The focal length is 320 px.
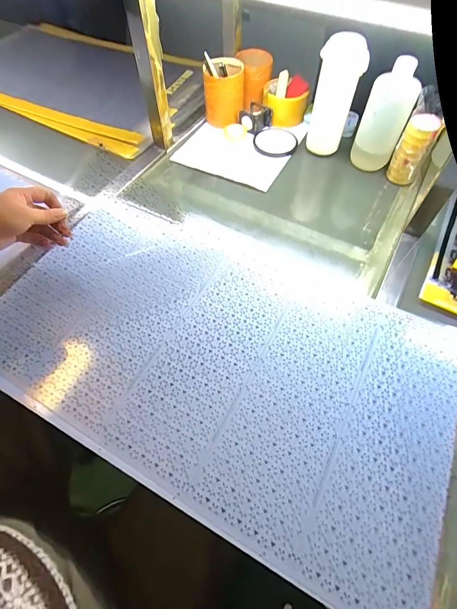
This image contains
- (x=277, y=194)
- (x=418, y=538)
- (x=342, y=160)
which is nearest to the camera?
(x=418, y=538)

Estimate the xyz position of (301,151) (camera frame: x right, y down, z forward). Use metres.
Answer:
(0.151, -0.318, 0.661)

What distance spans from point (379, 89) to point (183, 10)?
0.41m

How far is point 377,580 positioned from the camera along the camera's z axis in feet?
0.98

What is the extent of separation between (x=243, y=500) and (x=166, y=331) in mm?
224

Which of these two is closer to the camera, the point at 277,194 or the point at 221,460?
the point at 221,460

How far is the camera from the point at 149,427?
1.221ft

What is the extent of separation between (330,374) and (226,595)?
1.971ft

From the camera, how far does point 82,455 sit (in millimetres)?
534

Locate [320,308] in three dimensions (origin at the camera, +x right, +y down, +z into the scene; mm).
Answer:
(131, 6, 454)

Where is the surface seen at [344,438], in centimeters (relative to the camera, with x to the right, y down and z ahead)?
(13.2, 15.3, 36.3)

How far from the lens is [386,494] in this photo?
1.097 feet

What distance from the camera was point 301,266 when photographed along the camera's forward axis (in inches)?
19.65

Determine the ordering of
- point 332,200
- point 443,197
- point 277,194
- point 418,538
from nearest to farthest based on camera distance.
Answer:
1. point 418,538
2. point 443,197
3. point 277,194
4. point 332,200

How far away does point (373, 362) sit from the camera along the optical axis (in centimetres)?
41.2

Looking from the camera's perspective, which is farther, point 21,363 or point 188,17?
point 188,17

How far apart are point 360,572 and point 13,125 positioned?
105.0cm

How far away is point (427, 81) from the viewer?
498 mm

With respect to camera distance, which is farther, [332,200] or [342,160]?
[332,200]

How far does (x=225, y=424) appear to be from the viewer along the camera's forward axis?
0.37m

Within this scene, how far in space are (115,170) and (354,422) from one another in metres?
0.48

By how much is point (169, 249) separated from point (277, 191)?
0.765ft

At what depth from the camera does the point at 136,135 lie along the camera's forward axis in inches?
26.05
